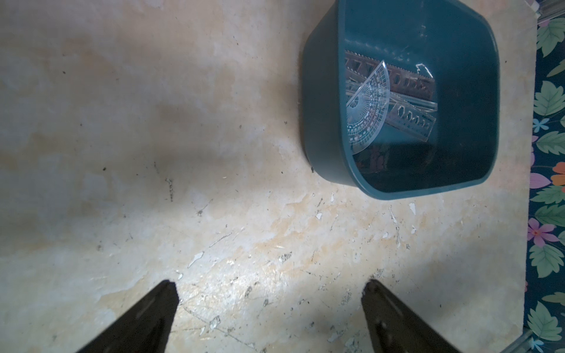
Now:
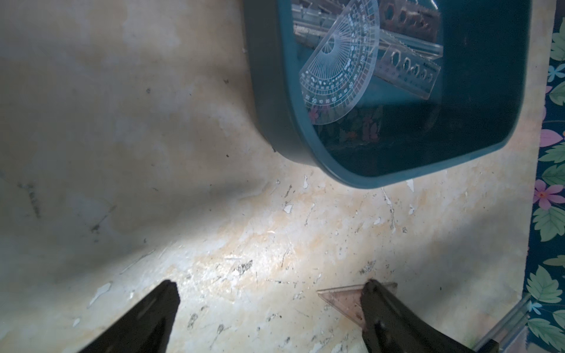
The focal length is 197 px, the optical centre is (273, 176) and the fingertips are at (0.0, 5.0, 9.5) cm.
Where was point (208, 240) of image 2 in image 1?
[264, 232]
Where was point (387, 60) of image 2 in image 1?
[395, 112]
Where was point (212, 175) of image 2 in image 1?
[271, 184]
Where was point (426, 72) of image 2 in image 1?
[424, 122]
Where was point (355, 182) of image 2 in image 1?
[374, 193]
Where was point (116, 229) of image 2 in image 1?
[211, 215]
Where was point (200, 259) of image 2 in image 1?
[258, 244]
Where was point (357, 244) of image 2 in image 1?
[369, 252]
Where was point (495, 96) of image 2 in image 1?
[477, 144]
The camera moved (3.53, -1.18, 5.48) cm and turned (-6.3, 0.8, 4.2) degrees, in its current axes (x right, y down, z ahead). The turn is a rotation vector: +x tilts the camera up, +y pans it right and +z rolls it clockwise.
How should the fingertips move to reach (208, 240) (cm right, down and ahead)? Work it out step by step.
In image 1: (264, 232)
Lens distortion: small
With the camera's turn undone = (264, 232) rotated by (6.3, -0.8, -4.2) degrees = (265, 210)
Shift in x = 265 - 208 = 57 px
Pixels from centre = 265 - 273 = -8 px
Depth = (focal length * move right - pixels from centre * move ahead) / shift = (197 * 3.53 - (-8) * 5.48) / 57 = (695.41 - (-43.84)) / 57 = 739.25 / 57 = 13.0 cm
Right of the camera ≈ -4.3 cm
Down from the camera ≈ 3.9 cm
From the fingertips = (right, down, depth) - fingertips = (-4.3, 3.9, 13.0) - (0.0, 5.0, 9.5) = (-4.3, -1.1, 3.5) cm
Between the fingers? no
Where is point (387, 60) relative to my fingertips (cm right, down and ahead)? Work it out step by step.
In image 1: (395, 112)
Lens distortion: small, but non-square pixels can throw off triangulation
Depth by eye ≈ 18.0 cm
Right of the camera ≈ 10.5 cm
Down from the camera ≈ -10.0 cm
From the fingertips = (right, down, depth) - fingertips = (10.5, -10.0, 18.0) - (0.0, 5.0, 9.5) = (10.5, -15.0, 8.5) cm
Between the fingers? no
